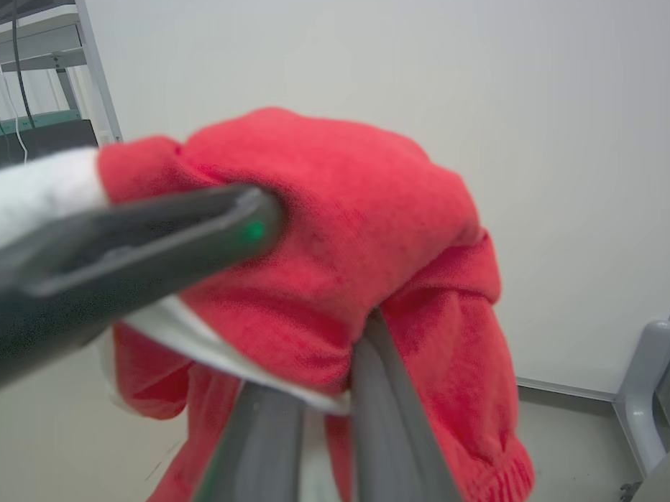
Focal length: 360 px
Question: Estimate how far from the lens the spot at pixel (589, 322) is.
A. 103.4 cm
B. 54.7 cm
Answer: B.

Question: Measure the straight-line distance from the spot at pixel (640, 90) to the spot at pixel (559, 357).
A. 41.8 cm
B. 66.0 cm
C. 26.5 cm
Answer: A.

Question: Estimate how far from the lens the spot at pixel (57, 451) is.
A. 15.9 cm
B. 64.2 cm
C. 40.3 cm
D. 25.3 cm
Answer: B.

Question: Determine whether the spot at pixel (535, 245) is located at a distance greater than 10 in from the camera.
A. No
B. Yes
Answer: B.

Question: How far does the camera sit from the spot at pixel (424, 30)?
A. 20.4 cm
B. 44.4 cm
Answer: B.

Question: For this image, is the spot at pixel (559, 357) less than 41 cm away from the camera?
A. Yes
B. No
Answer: B.

